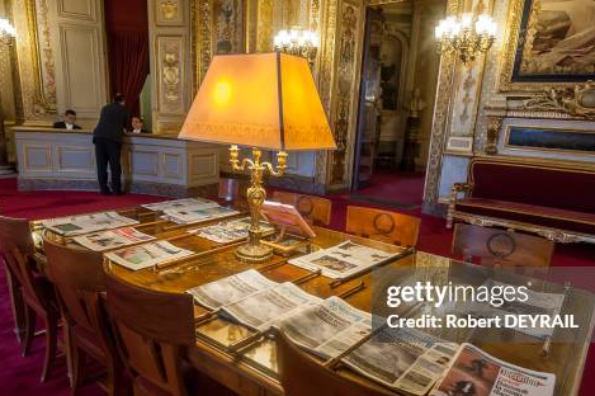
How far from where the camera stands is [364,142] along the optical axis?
773 centimetres

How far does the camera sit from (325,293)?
1.47m

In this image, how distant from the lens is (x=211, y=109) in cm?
168

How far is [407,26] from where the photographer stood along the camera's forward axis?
10.1m

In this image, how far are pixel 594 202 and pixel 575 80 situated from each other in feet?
4.50

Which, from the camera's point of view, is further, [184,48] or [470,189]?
[184,48]

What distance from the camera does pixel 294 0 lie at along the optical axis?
6962 millimetres

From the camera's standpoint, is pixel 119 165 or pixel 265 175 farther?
pixel 265 175

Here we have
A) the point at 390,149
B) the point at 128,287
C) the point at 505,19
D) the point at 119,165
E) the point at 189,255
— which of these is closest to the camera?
the point at 128,287

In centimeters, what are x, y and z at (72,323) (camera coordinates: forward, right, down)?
(188, -102, 57)

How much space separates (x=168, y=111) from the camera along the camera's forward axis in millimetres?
7857

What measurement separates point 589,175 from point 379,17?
4.42 meters

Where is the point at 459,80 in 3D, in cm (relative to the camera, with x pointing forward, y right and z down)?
(536, 206, -148)

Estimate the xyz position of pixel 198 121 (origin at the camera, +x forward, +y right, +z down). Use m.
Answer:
(1.72, -0.40, -0.31)

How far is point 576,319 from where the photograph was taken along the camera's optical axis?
1.39 meters

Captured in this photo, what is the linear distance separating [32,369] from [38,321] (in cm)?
62

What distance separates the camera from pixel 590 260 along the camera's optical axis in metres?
4.26

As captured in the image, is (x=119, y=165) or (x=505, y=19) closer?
(x=505, y=19)

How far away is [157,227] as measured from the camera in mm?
2184

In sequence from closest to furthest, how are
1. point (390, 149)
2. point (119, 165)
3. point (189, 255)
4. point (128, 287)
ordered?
point (128, 287) < point (189, 255) < point (119, 165) < point (390, 149)

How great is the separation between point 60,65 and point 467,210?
23.0 ft

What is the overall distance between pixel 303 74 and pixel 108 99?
24.3 feet

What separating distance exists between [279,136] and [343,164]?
224 inches
